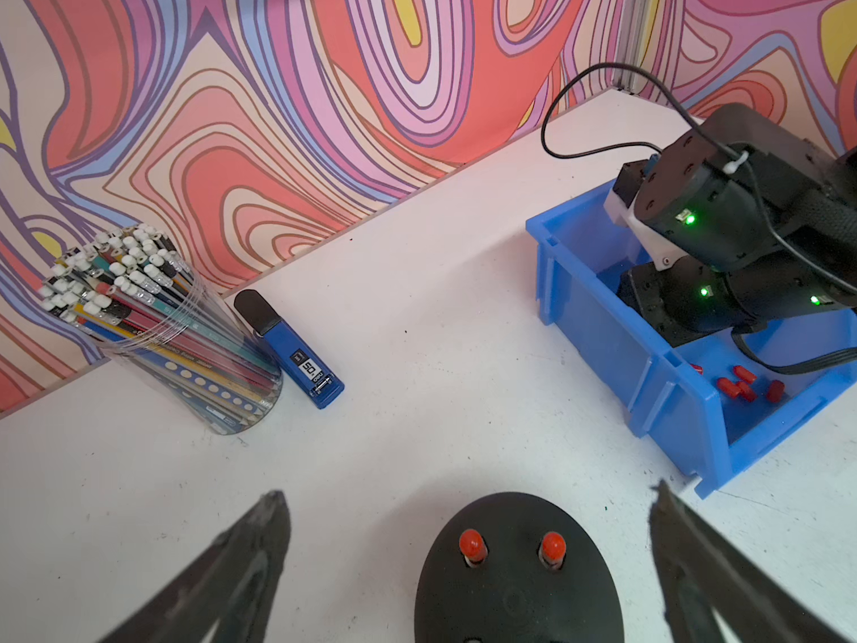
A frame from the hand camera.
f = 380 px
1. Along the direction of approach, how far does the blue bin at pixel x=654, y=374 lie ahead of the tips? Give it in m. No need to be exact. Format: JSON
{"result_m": 0.16}
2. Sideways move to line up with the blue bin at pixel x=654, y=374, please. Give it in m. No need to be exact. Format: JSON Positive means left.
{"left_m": -0.14}
